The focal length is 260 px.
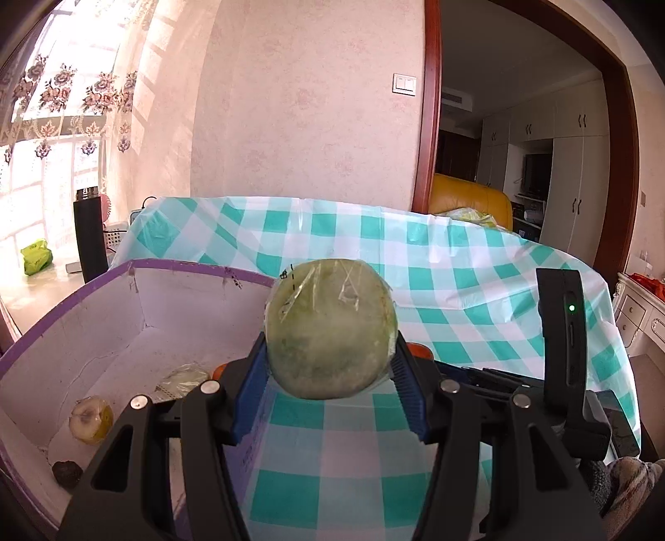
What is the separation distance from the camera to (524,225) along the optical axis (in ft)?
7.62

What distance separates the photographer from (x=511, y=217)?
4.874 feet

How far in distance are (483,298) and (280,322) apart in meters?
0.52

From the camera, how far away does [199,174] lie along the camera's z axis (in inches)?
31.38

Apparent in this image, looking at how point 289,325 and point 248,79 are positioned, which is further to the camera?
point 248,79

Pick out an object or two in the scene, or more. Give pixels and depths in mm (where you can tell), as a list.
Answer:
- black flask (89, 237)
- white cabinet (640, 312)
- box (187, 308): 319 mm
- round green fruit (331, 329): 98 mm
- wrapped yellowish fruit (90, 418)
- teal-and-white checked tablecloth (478, 283): 521 mm

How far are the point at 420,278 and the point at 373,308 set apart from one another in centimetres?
49.1

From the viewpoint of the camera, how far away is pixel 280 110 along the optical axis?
0.85 metres

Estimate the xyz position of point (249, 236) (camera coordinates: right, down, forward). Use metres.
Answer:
(-0.185, -0.084, 0.558)

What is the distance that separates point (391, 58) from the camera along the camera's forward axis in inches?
28.07

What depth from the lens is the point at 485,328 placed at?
0.43 meters

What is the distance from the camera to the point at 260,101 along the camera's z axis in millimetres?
838

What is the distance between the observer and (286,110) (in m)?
0.85

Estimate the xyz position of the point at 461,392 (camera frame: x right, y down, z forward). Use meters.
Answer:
(0.043, 0.039, 0.070)

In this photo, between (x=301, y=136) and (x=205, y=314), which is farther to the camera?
(x=301, y=136)

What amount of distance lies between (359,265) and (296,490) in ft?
0.68

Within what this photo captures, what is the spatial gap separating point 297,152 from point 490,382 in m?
0.96
